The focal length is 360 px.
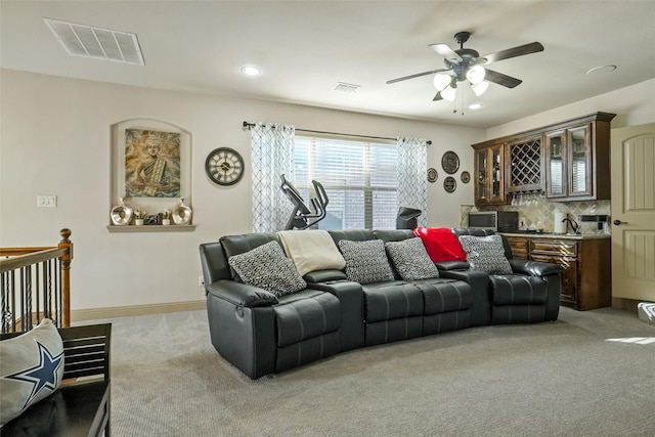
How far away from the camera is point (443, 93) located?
3.08 meters

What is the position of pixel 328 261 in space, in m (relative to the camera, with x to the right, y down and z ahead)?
(0.00, 0.39, 3.22)

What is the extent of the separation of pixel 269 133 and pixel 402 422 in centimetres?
361

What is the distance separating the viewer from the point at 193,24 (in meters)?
2.74

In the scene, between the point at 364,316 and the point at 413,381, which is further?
the point at 364,316

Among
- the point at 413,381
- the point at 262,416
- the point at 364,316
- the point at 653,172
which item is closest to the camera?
the point at 262,416

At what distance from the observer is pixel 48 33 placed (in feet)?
9.38

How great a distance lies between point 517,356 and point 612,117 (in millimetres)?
3358

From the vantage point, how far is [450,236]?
394cm

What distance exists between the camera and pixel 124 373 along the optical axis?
2.43m

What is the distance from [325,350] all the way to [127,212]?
2.78m

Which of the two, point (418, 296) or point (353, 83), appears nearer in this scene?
point (418, 296)

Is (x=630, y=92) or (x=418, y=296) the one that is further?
(x=630, y=92)

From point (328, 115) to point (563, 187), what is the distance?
125 inches

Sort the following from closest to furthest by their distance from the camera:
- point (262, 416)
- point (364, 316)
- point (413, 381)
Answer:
point (262, 416)
point (413, 381)
point (364, 316)

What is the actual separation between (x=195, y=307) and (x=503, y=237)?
144 inches

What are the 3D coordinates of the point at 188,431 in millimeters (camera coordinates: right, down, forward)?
(-670, 1028, 1729)

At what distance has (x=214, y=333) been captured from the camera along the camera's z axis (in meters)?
2.72

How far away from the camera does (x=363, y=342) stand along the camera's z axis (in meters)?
2.83

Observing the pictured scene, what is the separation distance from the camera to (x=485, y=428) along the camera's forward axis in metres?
1.72

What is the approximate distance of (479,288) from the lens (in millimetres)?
3338

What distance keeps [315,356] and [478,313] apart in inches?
67.2

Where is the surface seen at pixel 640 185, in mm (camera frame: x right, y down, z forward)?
(3454, -362, 3955)
